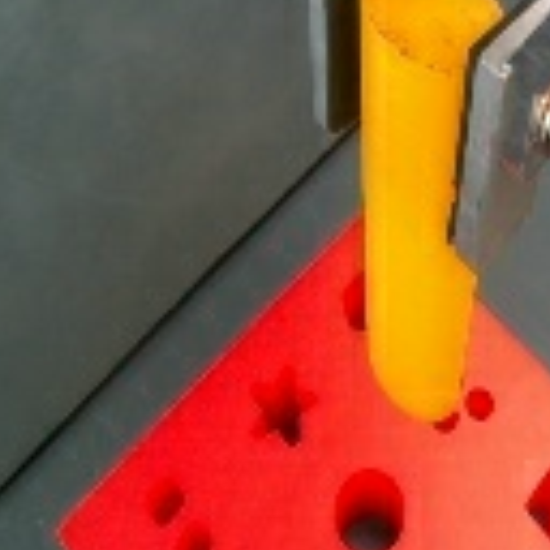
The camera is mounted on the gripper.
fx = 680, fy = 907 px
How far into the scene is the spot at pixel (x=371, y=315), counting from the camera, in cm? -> 19.6 centimetres.
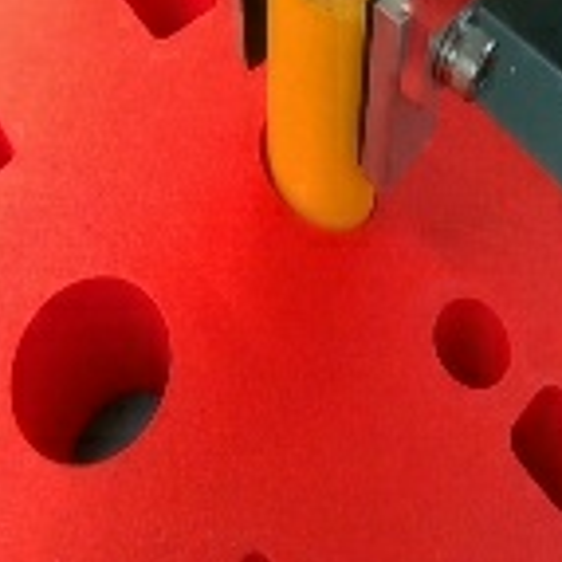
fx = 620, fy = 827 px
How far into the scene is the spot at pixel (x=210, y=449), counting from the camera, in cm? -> 13.4 centimetres.
